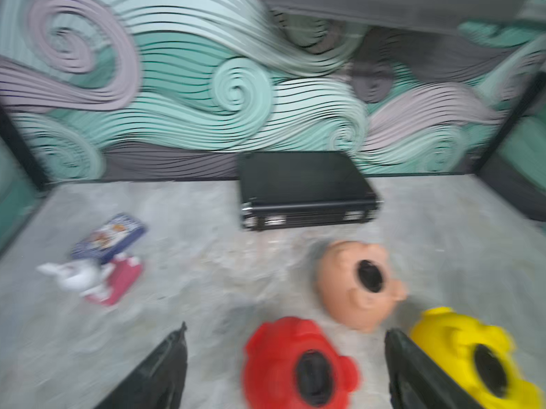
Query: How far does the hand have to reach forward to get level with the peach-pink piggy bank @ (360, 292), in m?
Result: 0.151
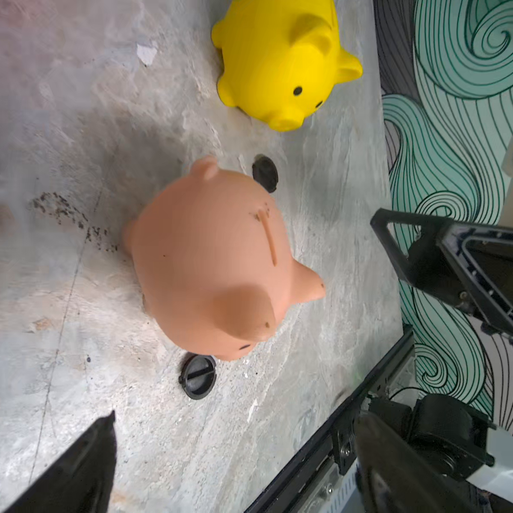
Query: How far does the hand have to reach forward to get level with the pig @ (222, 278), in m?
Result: 0.077
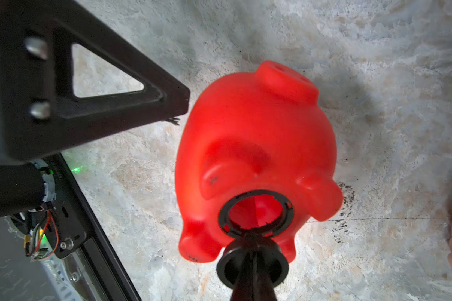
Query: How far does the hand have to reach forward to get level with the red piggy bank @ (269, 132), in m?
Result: 0.020
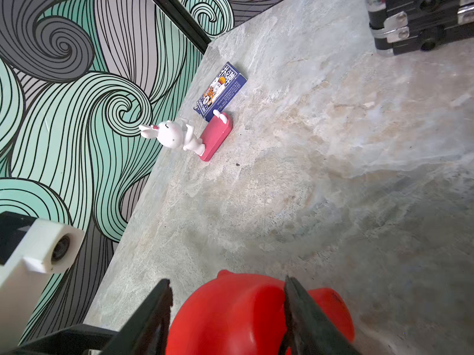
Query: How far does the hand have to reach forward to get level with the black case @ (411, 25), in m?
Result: 0.118
